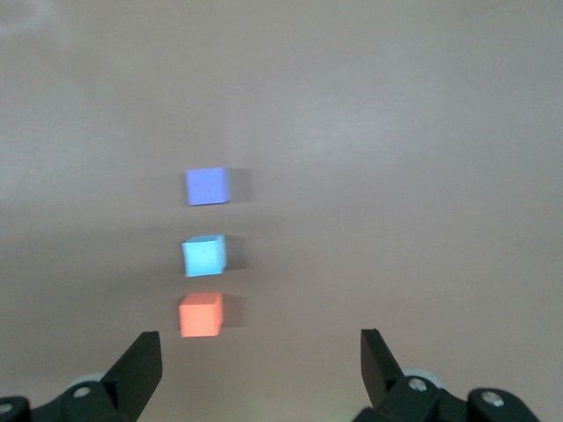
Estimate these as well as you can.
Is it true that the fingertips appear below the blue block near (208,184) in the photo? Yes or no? Yes.
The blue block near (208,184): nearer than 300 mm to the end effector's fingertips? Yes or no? No.
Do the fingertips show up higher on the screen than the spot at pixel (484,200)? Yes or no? No.
